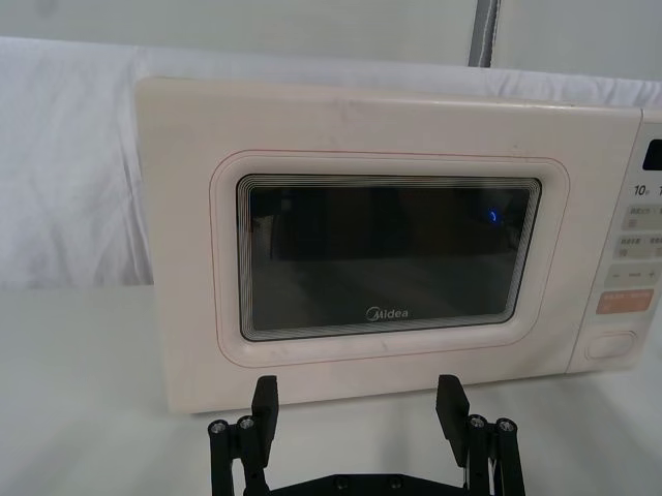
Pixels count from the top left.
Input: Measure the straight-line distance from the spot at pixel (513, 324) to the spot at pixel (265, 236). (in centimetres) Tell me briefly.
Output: Estimated: 22.6 centimeters.
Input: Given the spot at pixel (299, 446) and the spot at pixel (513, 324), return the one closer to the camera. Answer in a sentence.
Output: The spot at pixel (299, 446) is nearer the lens.
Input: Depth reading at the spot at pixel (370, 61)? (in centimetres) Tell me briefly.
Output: 58.6 centimeters from the camera.
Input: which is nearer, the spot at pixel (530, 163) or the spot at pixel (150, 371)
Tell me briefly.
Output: Going with the spot at pixel (530, 163).
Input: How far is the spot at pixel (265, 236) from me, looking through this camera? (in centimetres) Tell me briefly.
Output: 27.5 centimeters, roughly.
